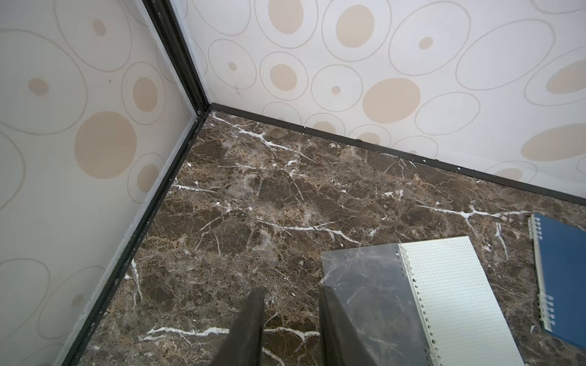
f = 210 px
How much approach distance remains between the fingertips and the small white notebook near (450, 285) (m)? A rough figure will do. 0.19 m.
Which way must you shift to be aligned with the small white notebook near (450, 285): left or right? Right.
